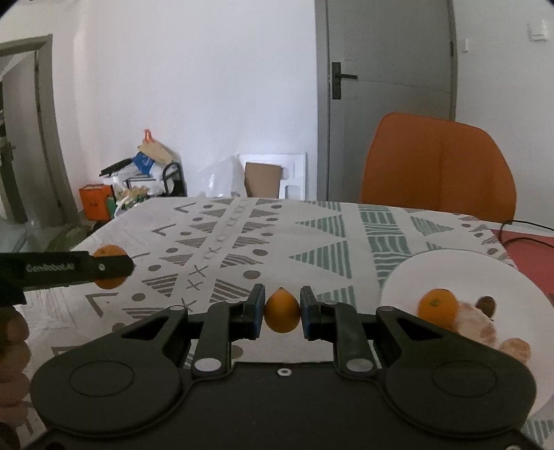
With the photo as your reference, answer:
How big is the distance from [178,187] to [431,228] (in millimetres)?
1807

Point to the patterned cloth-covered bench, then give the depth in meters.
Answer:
(311, 242), 0.340 meters

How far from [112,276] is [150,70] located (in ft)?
6.519

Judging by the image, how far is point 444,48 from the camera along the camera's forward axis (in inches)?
42.06

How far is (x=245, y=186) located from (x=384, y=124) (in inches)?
49.10

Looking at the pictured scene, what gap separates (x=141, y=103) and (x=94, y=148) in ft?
2.489

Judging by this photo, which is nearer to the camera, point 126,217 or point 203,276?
point 203,276

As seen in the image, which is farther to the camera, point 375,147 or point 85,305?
point 375,147

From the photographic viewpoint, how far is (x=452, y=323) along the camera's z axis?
0.184 metres

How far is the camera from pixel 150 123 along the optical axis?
168.3 centimetres

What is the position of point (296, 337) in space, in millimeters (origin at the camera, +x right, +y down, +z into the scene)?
(10, 95, 213)

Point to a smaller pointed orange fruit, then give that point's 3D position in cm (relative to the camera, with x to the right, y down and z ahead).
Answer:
(282, 310), at (-0.1, 3.7, 11.3)

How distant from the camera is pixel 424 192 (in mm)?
615

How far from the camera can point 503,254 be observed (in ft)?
0.877

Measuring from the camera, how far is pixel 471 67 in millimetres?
945

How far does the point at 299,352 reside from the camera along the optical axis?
0.199 m

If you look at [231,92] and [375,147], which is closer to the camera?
[375,147]

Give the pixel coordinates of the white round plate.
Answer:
(449,273)

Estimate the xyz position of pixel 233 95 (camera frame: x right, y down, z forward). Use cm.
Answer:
(-33.4, -86.9, 150.4)

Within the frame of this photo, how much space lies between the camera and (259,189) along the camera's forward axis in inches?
67.50
